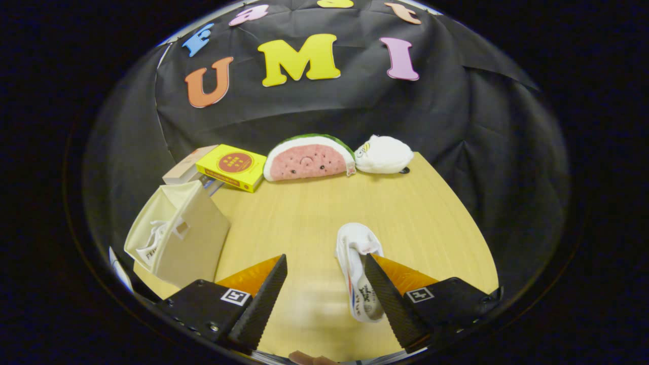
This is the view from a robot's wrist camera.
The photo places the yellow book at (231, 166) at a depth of 51.0 centimeters.
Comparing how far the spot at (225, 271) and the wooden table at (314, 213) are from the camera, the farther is the wooden table at (314, 213).
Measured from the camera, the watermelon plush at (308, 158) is 49.1 centimeters away.
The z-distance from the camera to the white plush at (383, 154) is 48.6 centimeters.
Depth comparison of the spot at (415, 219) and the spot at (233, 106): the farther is the spot at (233, 106).
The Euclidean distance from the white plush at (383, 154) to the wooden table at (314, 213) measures 29.2 centimeters.
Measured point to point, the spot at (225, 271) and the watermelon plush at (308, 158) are 42.6 centimeters apart.
